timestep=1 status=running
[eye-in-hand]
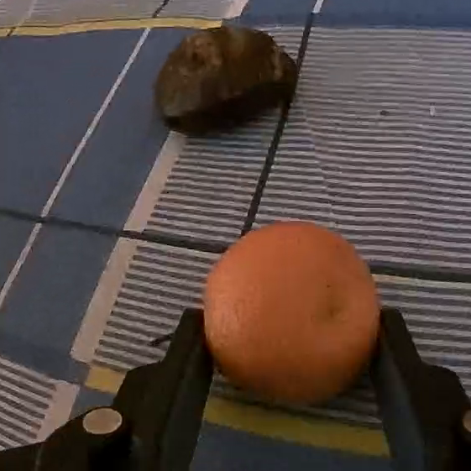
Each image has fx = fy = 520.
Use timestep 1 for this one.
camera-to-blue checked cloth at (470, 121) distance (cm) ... 16
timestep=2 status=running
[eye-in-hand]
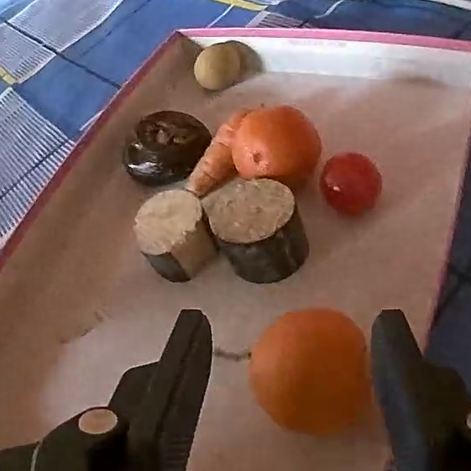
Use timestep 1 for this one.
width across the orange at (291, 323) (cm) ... 4
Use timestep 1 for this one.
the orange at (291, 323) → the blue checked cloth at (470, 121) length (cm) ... 10
